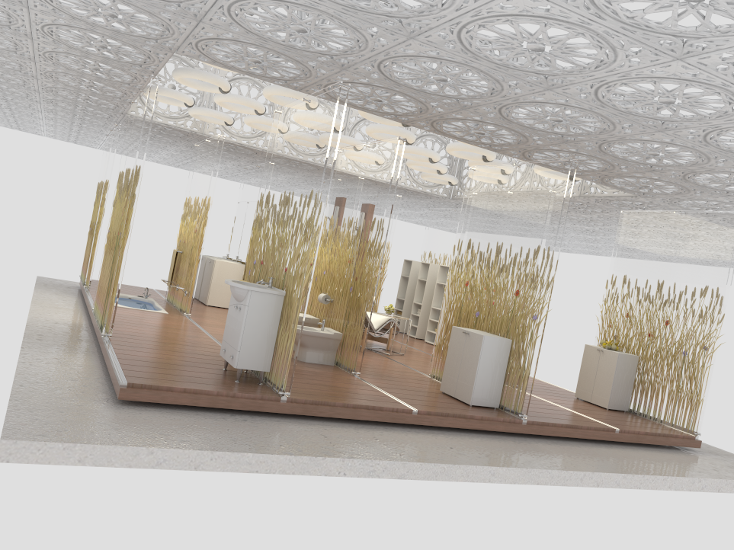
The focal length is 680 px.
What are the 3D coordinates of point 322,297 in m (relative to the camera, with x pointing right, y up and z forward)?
(-0.53, -0.27, 8.05)

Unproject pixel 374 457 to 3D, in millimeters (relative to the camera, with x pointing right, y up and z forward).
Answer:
(55, -1319, 4879)

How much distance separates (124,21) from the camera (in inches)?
223

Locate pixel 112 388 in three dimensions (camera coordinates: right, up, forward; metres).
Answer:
(-2.03, -0.90, 5.41)

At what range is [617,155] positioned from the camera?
271 inches

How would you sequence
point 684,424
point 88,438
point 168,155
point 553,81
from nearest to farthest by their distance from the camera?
point 88,438, point 553,81, point 684,424, point 168,155

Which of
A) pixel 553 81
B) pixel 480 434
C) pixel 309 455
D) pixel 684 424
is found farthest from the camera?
pixel 684 424

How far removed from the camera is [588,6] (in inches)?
144

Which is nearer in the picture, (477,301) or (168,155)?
(477,301)

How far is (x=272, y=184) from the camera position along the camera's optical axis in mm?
6700

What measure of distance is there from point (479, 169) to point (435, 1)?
4.11m

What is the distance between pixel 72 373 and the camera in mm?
5632

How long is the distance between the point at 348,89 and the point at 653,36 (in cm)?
242

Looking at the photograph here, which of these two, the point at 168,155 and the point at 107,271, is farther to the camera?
the point at 168,155

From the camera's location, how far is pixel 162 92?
31.4 ft

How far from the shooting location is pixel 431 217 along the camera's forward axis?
1384 cm

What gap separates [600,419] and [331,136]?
4509mm

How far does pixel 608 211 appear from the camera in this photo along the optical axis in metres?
10.8

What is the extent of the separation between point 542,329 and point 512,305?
1.56 feet

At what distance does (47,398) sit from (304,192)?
8.34 ft

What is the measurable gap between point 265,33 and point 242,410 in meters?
2.99

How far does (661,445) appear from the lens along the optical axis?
299 inches

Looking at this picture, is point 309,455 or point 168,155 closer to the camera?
point 309,455
